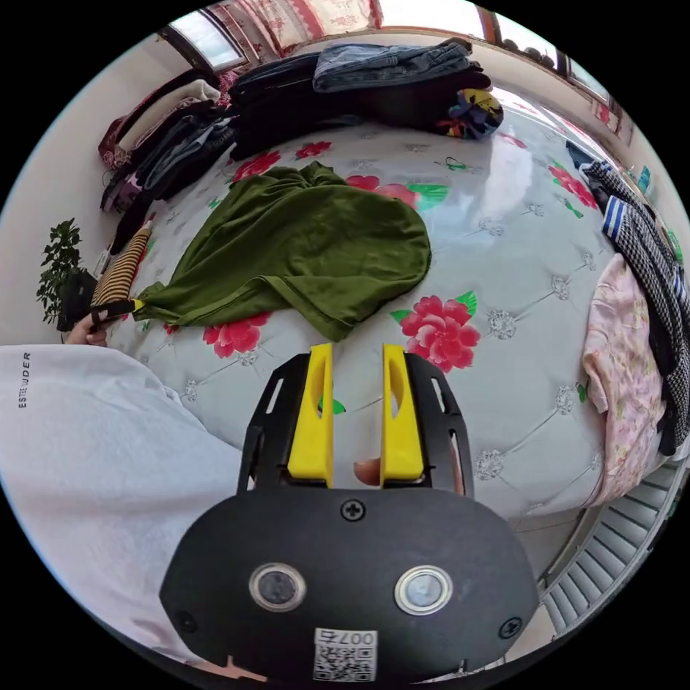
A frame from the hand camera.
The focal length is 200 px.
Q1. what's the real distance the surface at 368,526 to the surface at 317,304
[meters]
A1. Approx. 0.206 m.

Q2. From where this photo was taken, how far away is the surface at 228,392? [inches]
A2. Approx. 9.4 in.

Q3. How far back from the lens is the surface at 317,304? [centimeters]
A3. Approx. 22.1 cm.

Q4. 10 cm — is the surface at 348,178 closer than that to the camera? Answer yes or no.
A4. No.

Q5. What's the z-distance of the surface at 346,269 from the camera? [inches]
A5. Approx. 9.1 in.

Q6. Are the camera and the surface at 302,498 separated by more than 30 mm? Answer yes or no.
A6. Yes.

